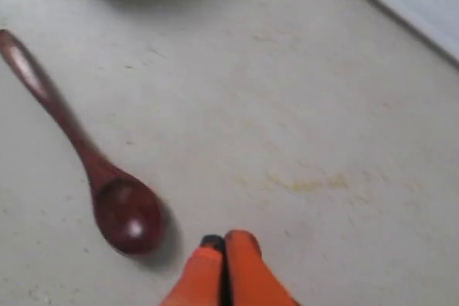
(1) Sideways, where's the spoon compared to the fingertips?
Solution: left: 5.6 centimeters
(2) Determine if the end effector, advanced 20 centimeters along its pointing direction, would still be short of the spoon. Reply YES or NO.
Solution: NO
